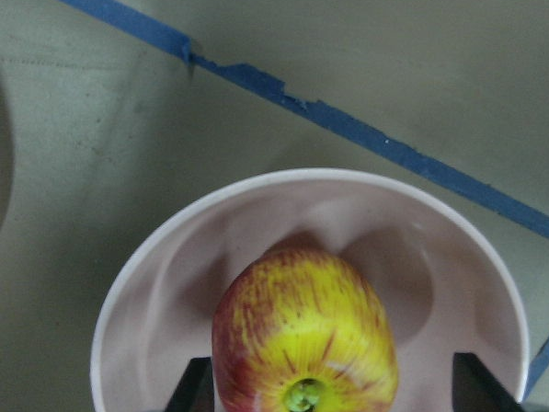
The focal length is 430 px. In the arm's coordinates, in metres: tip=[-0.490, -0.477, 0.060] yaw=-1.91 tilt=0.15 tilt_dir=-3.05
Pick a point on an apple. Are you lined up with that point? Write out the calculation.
Apple: pixel (305, 359)
Where the gripper would land: (329, 368)
Error right in the picture ≈ -0.011 m
Error up in the picture ≈ 0.015 m
Picture right, in the arm's axes = (cos(yaw), sin(yaw)) = (cos(-1.91), sin(-1.91)) = (-0.333, -0.943)
Picture up, in the arm's axes = (-sin(yaw), cos(yaw)) = (0.943, -0.333)
Move = error right × picture right + error up × picture up = -0.011 × (-0.333, -0.943) + 0.015 × (0.943, -0.333) = (0.018, 0.005) m
New position = tip + move = (-0.490, -0.477) + (0.018, 0.005) = (-0.472, -0.472) m
Length of the move = √(0.018² + 0.005²) = 0.019 m
Lined up (within 0.02 m)? 0.019 < 0.02, so yes
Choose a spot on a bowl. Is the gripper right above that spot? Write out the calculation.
Bowl: pixel (444, 285)
Where the gripper would land: (329, 368)
Error right in the picture ≈ 0.053 m
Error up in the picture ≈ 0.021 m
Picture right, in the arm's axes = (cos(yaw), sin(yaw)) = (cos(-1.91), sin(-1.91)) = (-0.333, -0.943)
Picture up, in the arm's axes = (-sin(yaw), cos(yaw)) = (0.943, -0.333)
Move = error right × picture right + error up × picture up = 0.053 × (-0.333, -0.943) + 0.021 × (0.943, -0.333) = (0.002, -0.057) m
New position = tip + move = (-0.490, -0.477) + (0.002, -0.057) = (-0.488, -0.534) m
Length of the move = √(0.002² + (-0.057)²) = 0.057 m
Lined up (within 0.02 m)? 0.057 ≥ 0.02, so no
